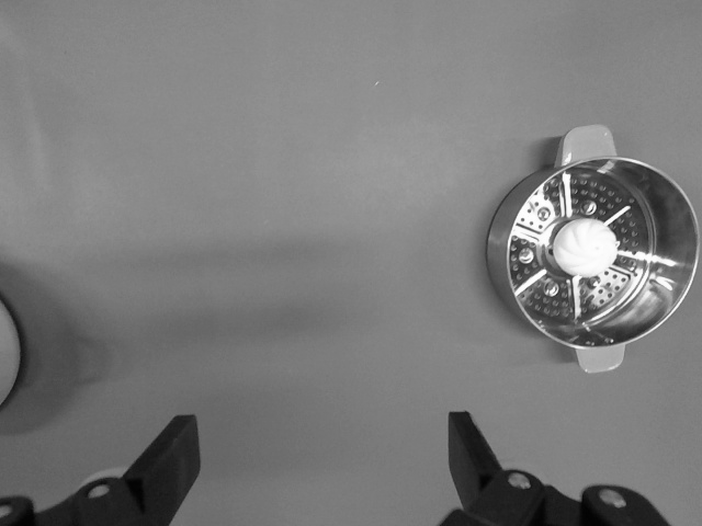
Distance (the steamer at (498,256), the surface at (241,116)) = 0.38m.
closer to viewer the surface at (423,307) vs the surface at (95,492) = The surface at (95,492).
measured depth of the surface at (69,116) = 0.56m.
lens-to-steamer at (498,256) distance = 0.54m.
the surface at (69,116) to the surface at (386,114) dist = 0.42m.
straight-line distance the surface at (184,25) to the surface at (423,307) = 0.49m.
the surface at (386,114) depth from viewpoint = 0.56m.
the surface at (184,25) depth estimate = 0.54m.
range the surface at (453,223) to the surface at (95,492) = 0.53m.
